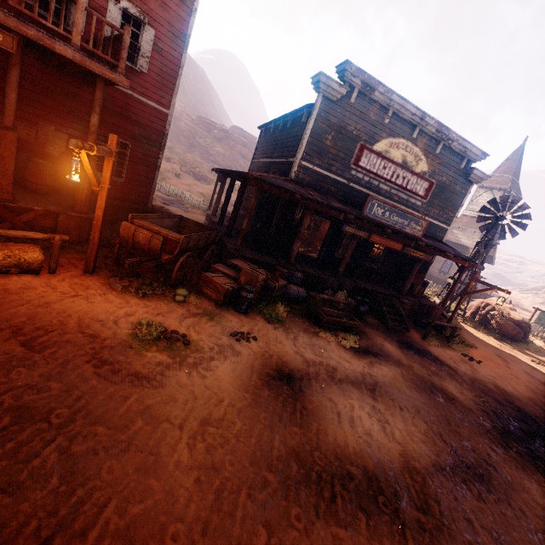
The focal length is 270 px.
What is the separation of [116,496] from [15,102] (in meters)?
8.32

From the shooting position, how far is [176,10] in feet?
32.4

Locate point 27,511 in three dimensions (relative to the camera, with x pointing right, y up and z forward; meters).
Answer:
(-2.22, -2.17, 2.47)

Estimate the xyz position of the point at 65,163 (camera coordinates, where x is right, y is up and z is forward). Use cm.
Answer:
(-722, 381, 948)

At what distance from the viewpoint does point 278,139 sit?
14.2 meters

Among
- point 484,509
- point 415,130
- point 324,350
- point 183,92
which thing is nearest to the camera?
point 484,509

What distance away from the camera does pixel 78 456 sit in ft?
9.93

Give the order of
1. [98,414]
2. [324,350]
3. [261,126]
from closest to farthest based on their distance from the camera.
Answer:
1. [98,414]
2. [324,350]
3. [261,126]

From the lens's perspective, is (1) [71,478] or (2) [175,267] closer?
(1) [71,478]

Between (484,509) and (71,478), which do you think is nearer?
(71,478)

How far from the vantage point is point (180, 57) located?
1062 cm

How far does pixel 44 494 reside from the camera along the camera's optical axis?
2629 millimetres

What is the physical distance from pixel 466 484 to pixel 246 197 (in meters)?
16.2

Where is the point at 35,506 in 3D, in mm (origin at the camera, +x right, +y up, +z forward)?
(-2201, -2170, 2529)

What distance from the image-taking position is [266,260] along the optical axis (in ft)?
34.5

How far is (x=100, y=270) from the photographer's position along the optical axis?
23.7ft

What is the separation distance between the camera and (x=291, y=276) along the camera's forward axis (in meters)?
10.4

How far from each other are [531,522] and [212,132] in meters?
60.0

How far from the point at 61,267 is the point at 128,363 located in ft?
12.6

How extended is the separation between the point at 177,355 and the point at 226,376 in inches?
40.2

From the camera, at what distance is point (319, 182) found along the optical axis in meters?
12.0

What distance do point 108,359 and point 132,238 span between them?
10.7 ft

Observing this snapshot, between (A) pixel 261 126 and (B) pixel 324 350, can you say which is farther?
(A) pixel 261 126
